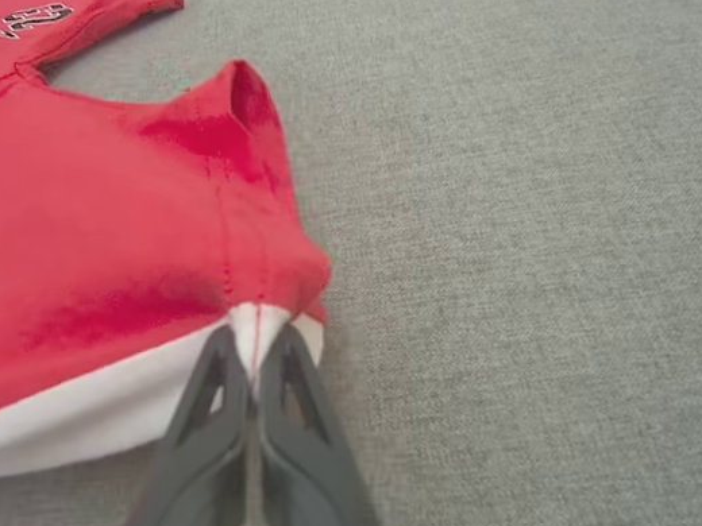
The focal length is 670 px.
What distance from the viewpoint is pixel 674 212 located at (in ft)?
0.58

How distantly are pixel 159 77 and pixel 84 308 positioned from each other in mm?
125

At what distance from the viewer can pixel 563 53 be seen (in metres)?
0.23

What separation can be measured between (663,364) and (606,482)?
3.1cm

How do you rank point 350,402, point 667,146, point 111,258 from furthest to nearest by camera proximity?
point 667,146 → point 111,258 → point 350,402

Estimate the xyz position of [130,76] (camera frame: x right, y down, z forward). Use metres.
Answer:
(-0.088, -0.075, 0.262)

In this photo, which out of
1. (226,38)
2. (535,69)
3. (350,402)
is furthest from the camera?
(226,38)

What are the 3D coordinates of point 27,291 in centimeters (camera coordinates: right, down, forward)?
(-8.9, 0.7, 17.3)

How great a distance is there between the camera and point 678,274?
164 millimetres

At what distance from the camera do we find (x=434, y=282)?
0.17 m

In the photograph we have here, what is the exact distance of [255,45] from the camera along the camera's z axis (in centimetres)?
26.5

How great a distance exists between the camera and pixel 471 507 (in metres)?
0.13

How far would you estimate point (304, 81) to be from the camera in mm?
240

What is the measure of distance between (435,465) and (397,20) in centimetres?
18.7

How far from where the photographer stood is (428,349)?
156mm

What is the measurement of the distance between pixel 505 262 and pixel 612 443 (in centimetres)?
5.2

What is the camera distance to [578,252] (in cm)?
17.1

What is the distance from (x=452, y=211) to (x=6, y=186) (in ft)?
0.47

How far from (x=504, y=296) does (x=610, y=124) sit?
0.07m

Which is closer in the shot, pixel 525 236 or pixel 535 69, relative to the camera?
pixel 525 236

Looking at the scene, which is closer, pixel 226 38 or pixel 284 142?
pixel 284 142

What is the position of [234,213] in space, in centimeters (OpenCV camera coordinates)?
(-3.1, -1.3, 17.4)

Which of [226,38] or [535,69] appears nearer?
[535,69]
